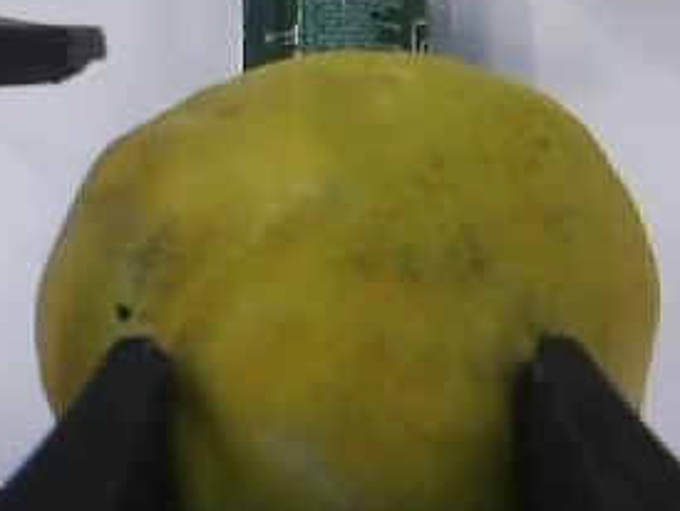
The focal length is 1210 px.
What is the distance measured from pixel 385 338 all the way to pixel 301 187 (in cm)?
2.1

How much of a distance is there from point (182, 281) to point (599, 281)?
46 mm

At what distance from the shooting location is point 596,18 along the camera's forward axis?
0.364 metres

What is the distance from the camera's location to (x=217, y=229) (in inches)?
4.99

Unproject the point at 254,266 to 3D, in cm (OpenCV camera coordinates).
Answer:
(-0.8, 0.1, 12.1)

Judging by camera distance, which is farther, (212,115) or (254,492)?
(212,115)

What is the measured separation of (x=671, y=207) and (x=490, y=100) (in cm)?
22.2

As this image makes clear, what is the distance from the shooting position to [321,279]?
119 mm

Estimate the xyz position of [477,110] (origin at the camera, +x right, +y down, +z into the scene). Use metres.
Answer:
(0.016, -0.017, 0.139)

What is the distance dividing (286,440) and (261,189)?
0.101 feet

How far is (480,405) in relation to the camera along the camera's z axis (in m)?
0.115

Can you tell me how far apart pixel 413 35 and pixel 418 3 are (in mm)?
13

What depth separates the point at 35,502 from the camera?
3.49 inches

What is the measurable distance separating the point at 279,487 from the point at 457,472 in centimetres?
1.6

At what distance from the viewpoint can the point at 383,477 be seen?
4.21 inches

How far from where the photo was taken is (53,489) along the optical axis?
0.090 metres

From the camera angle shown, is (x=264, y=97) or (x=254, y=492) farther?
(x=264, y=97)

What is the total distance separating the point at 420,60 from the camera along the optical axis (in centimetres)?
14.8

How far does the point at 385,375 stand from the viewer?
112 millimetres

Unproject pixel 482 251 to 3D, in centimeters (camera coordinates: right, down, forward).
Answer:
(1.5, 0.0, 12.7)
